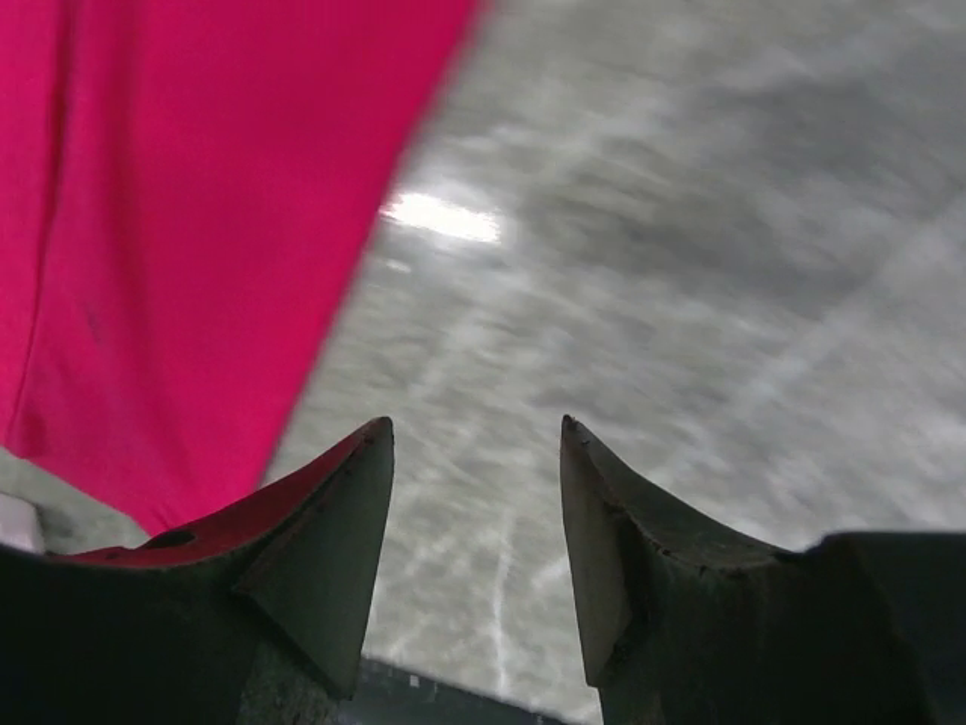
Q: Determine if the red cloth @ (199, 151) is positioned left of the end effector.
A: Yes.
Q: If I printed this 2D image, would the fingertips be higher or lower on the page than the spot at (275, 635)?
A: Higher.
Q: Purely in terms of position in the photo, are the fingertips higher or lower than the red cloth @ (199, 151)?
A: Lower.
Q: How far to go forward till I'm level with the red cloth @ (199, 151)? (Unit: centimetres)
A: 11.9 centimetres.
